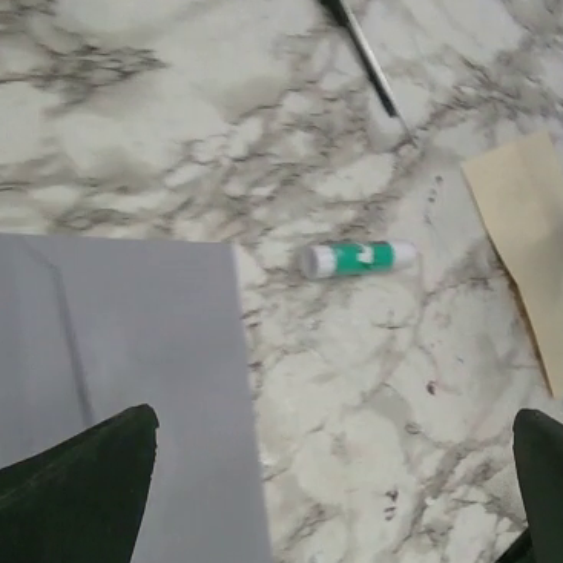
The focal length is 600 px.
What distance lies between the red-handled screwdriver and the tips of the gripper?

~0.346 m.

What's the z-distance of the green-and-white glue stick from the camera?

~0.359 m.

